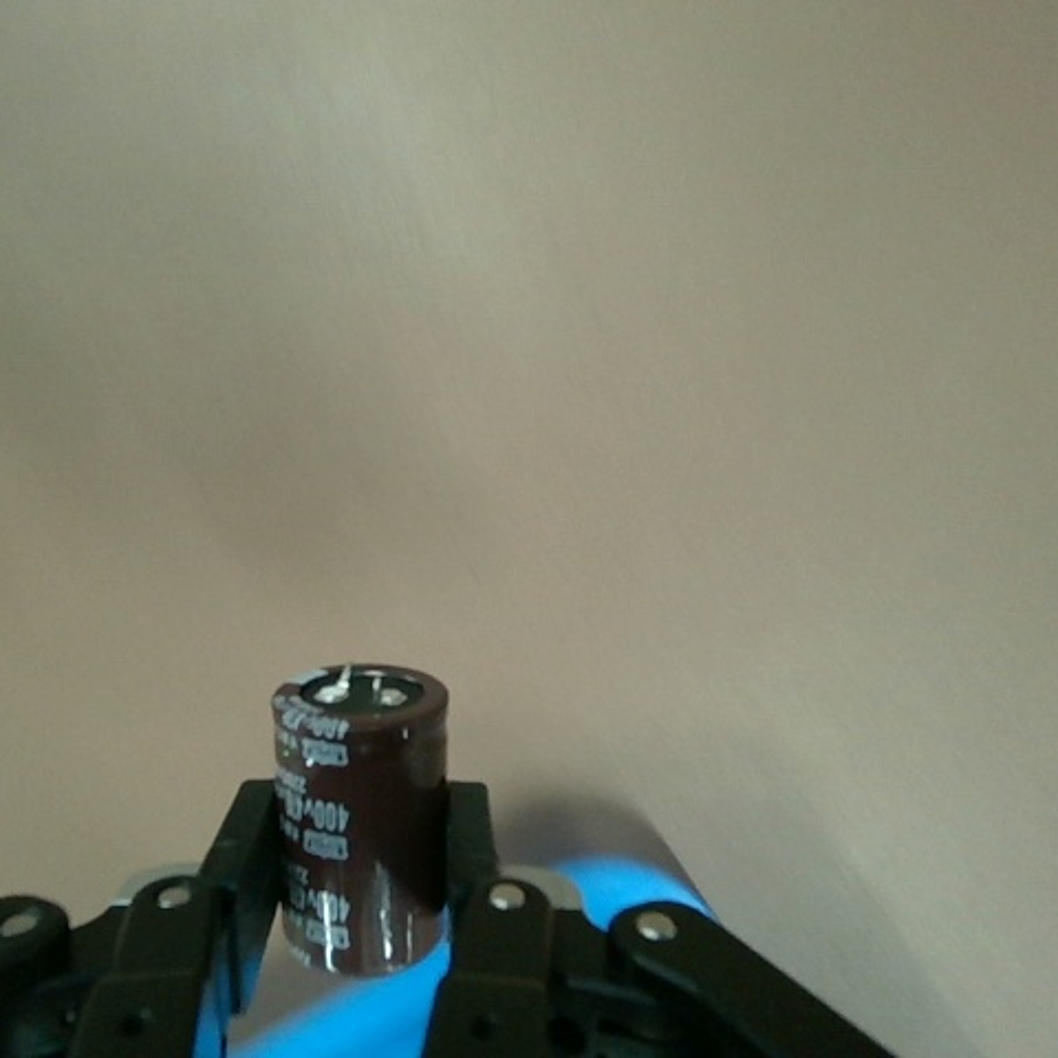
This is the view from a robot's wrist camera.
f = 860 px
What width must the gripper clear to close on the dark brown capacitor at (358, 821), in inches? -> 1 inch
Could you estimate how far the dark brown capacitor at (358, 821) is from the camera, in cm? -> 13 centimeters
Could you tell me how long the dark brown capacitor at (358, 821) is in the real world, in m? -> 0.05 meters
